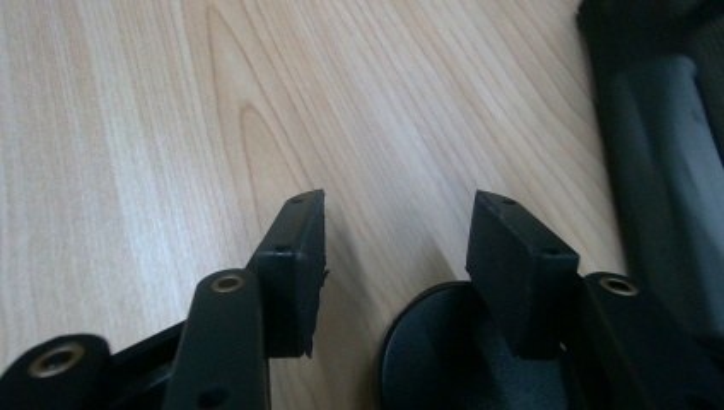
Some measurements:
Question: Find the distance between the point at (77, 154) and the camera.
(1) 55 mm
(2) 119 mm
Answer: 2

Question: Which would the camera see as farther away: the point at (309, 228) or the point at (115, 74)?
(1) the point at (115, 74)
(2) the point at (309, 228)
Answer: 1

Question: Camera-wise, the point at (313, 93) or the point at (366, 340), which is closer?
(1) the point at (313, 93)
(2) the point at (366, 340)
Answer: 2

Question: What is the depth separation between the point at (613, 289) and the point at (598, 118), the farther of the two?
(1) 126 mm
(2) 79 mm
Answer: 2

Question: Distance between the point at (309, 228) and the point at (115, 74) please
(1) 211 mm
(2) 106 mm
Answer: 2

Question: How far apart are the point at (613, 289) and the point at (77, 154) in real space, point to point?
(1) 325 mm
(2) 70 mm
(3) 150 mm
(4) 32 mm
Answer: 3

